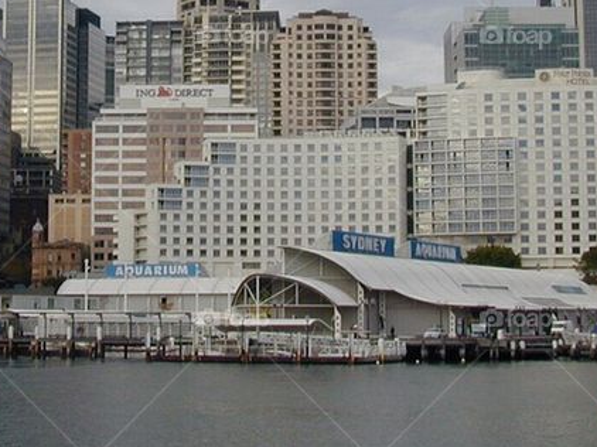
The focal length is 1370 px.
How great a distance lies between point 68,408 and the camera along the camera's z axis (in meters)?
70.6

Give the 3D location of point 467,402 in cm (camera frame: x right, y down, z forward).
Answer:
(912, 966, 7608)

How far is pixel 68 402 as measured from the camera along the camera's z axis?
7411cm

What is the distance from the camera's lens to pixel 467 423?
63.8 m

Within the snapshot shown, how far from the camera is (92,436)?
56690mm

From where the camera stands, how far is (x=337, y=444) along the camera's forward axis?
54.8 meters

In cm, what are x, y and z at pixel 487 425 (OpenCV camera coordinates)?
(844, 902, 6318)

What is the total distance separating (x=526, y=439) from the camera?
188 ft

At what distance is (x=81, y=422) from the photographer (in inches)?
2475

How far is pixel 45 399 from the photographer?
76.1 meters

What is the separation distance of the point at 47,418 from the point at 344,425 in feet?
46.0

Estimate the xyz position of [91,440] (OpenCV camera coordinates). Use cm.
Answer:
(-831, 867, 5509)

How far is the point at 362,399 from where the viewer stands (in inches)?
3075
